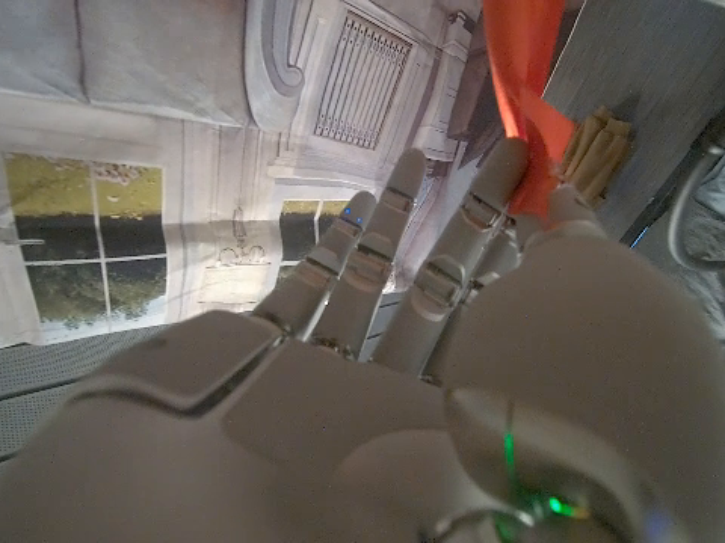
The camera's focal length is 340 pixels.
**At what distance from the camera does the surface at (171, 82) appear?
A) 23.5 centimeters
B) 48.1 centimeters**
B

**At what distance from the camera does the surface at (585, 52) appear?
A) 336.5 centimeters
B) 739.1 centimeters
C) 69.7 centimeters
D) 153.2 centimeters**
D

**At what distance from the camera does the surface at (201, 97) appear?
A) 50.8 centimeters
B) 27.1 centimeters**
A

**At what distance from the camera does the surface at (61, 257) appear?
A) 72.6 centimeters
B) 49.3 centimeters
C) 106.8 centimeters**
B

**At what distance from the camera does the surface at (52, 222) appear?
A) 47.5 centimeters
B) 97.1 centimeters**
A

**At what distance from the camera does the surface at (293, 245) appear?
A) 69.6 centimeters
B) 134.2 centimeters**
A

